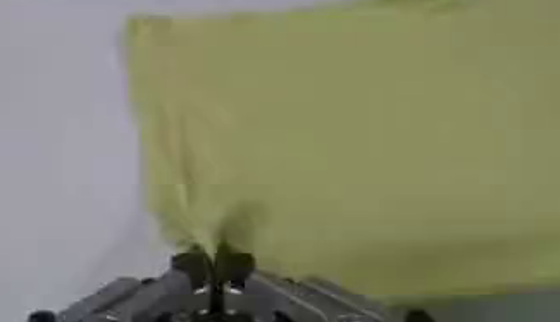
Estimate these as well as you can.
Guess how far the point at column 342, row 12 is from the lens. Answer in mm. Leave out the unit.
567
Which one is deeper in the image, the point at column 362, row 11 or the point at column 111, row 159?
point at column 362, row 11
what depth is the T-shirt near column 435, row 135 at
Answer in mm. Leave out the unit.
398
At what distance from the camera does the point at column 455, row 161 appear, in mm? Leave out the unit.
374
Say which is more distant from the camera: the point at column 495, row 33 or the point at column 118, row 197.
point at column 495, row 33
